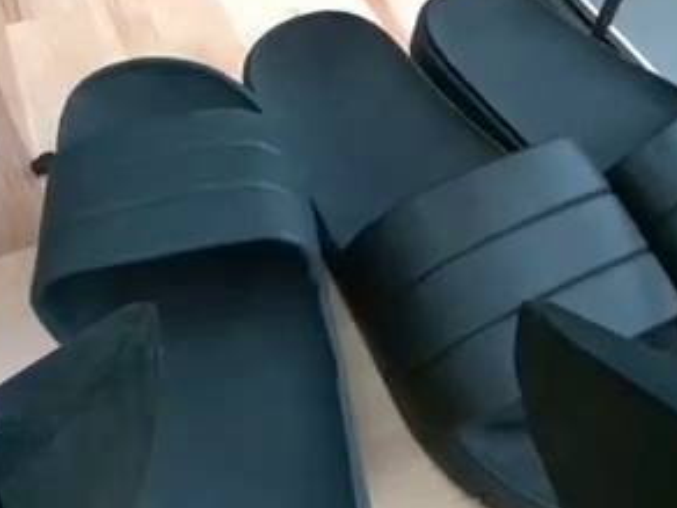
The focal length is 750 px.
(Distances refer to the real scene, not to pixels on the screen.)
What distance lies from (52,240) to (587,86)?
0.787 feet

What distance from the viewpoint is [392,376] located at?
0.273 metres

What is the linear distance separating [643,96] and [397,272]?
0.160m

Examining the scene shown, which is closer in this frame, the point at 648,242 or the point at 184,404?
the point at 184,404

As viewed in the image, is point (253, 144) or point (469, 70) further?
point (469, 70)

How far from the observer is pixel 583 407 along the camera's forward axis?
0.295ft

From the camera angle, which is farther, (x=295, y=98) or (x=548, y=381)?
(x=295, y=98)

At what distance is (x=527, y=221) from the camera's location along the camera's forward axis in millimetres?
260

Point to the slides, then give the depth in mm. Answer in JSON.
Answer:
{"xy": [193, 295], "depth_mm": 270}

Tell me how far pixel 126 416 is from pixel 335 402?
16.7 centimetres

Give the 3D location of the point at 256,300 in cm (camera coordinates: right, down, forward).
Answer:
(-3.0, 1.7, 27.3)

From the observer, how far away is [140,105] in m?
0.299

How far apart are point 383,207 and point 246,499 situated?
120 millimetres

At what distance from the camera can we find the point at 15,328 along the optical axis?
28.6cm

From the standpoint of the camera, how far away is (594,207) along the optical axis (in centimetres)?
26.6

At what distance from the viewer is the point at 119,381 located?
0.084 m

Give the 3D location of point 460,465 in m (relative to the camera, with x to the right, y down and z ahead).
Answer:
(0.039, 0.069, 0.257)

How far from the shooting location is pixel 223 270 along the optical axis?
276mm
